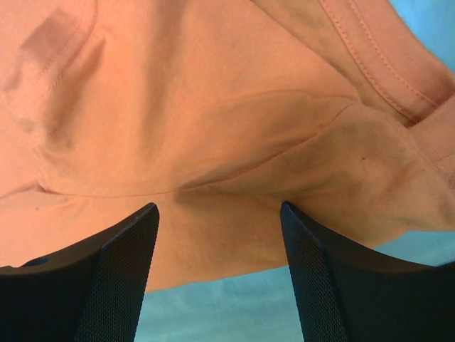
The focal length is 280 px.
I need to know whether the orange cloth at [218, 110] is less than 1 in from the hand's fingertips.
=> No
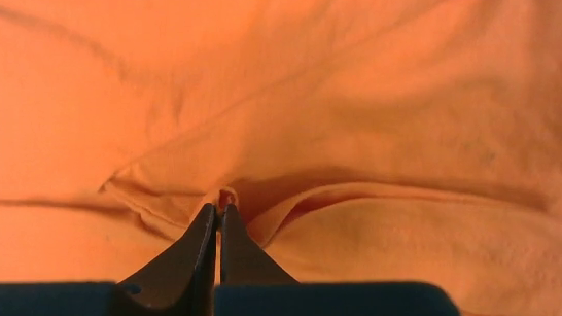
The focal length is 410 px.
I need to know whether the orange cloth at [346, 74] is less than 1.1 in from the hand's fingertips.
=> No
